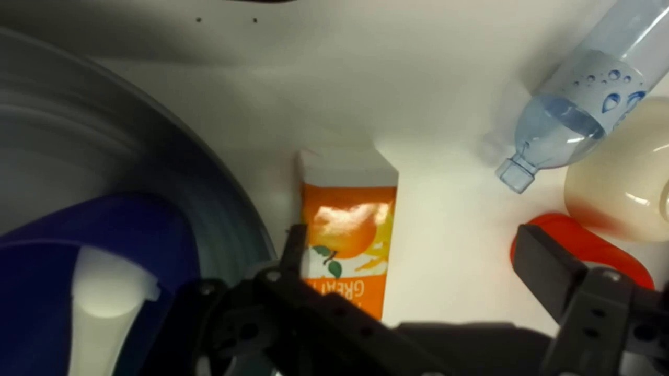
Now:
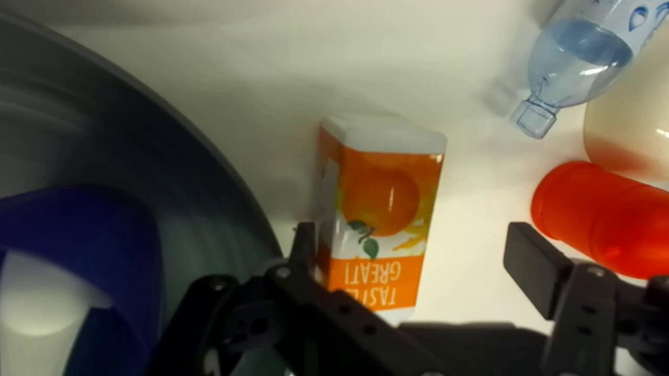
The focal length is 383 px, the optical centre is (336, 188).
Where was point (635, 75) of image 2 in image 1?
[613, 145]
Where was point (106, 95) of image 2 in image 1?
[147, 123]
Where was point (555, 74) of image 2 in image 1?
[538, 139]
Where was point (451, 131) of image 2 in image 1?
[443, 176]
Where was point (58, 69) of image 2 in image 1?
[111, 99]
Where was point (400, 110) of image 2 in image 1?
[398, 154]
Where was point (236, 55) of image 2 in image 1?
[260, 95]
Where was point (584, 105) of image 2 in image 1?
[565, 167]
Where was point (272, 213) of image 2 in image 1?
[275, 231]
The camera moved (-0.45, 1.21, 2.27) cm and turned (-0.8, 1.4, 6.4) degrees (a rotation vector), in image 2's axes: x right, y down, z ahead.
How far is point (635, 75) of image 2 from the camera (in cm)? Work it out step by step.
Same point in image 1: (613, 145)
Lens distortion: small
With the camera's turn undone = (613, 145) rotated by (0.8, -1.4, -6.4) degrees = (593, 111)
Disparity in x = 593 - 635 = -42 px
Pixels from centre = 593 - 336 = 257 px
Depth = (focal length * move right - pixels from centre * move ahead) / disparity = (383 * (-0.45) - 257 * 2.27) / (-42) = (-172.35 - 583.39) / (-42) = -755.74 / (-42) = 18.0 cm
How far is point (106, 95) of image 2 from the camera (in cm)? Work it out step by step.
Same point in image 1: (147, 123)
Lens distortion: small
With the camera's turn undone = (147, 123) rotated by (0.8, -1.4, -6.4) degrees = (128, 139)
Disparity in y = 139 - 95 = 44 px
Pixels from centre = 139 - 188 = -49 px
Depth = (focal length * move down - pixels from centre * move ahead) / disparity = (383 * 1.21 - (-49) * 2.27) / 44 = (463.43 - (-111.23)) / 44 = 574.66 / 44 = 13.1 cm
